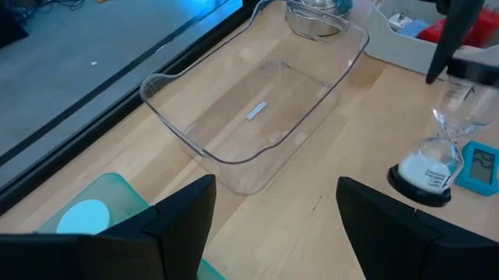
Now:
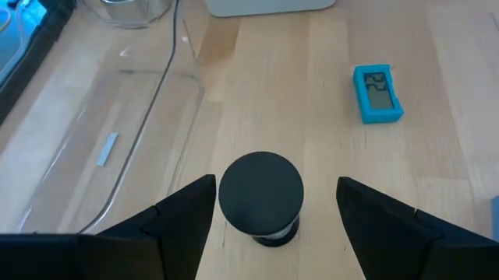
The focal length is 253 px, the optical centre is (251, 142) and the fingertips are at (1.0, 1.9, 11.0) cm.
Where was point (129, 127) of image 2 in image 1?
[275, 103]
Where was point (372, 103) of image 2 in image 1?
[471, 172]
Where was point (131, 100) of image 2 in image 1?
[282, 86]
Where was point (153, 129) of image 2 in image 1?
[290, 111]
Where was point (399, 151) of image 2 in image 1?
[479, 218]
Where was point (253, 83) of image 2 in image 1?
[377, 115]
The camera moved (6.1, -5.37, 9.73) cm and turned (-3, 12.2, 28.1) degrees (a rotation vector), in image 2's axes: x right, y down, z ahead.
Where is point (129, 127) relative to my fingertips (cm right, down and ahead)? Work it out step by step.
Match in image 1: (275, 103)
Lens distortion: small
Corrected for the turn = (275, 103) rotated by (3, -12.2, -28.1) degrees = (198, 96)
Disparity in x = 198 - 129 = 69 px
Pixels from centre = 198 - 251 = -53 px
Depth = (focal length * move right - pixels from centre * move ahead) / disparity = (253 * 6.1 - (-53) * 9.73) / 69 = (1543.3 - (-515.69)) / 69 = 2058.99 / 69 = 29.8 cm
Right of the camera = (x - centre x) * depth / focal length = (129 - 251) * 29.8 / 253 = -14.4 cm
Down from the camera = (y - centre y) * depth / focal length = (127 - 142) * 29.8 / 253 = -1.8 cm
Offset = (right, down, depth) - fingertips = (-14.4, -1.8, 29.8) - (1.0, 1.9, 11.0) = (-15.4, -3.7, 18.8) cm
Is that point where the fingertips would close? no
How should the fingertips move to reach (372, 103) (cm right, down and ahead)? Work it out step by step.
Match in image 1: (471, 172)
Lens distortion: small
Corrected for the turn = (471, 172) rotated by (3, -12.2, -28.1) degrees = (380, 75)
Disparity in y = 75 - 103 = -28 px
Pixels from centre = 75 - 142 = -67 px
Depth = (focal length * move down - pixels from centre * move ahead) / disparity = (253 * (-5.37) - (-67) * 9.73) / (-28) = (-1358.61 - (-651.91)) / (-28) = -706.7 / (-28) = 25.2 cm
Right of the camera = (x - centre x) * depth / focal length = (372 - 251) * 25.2 / 253 = 12.1 cm
Down from the camera = (y - centre y) * depth / focal length = (103 - 142) * 25.2 / 253 = -3.9 cm
Offset = (right, down, depth) - fingertips = (12.1, -3.9, 25.2) - (1.0, 1.9, 11.0) = (11.1, -5.8, 14.2) cm
Is that point where the fingertips would close? no
